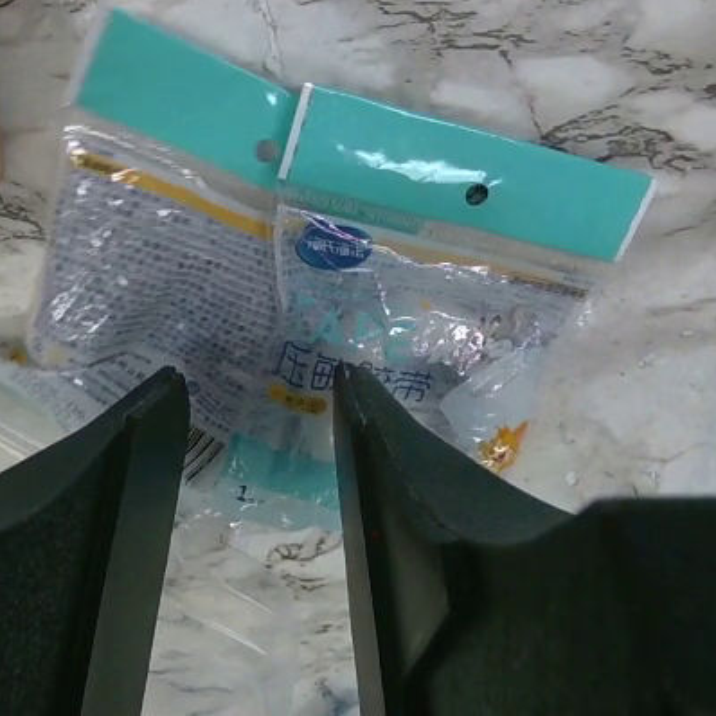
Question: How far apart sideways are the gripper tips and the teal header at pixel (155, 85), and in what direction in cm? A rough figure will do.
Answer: left: 2 cm

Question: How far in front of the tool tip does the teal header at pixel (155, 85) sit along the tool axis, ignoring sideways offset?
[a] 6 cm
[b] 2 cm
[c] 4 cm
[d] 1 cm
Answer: c

